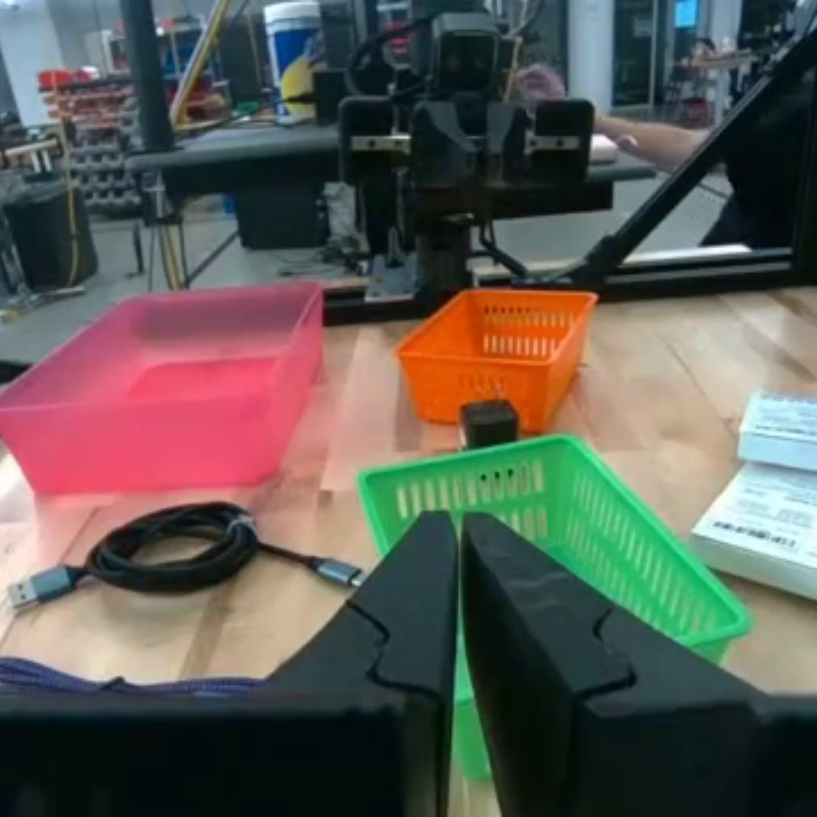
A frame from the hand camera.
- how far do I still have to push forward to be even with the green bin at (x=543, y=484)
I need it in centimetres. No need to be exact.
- 22 centimetres
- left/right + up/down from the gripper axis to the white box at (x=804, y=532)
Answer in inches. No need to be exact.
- right: 6 inches, then down: 4 inches
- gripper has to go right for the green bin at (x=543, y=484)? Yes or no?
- yes
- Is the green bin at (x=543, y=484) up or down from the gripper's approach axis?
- down
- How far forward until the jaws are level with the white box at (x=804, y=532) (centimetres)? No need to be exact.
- 18 centimetres
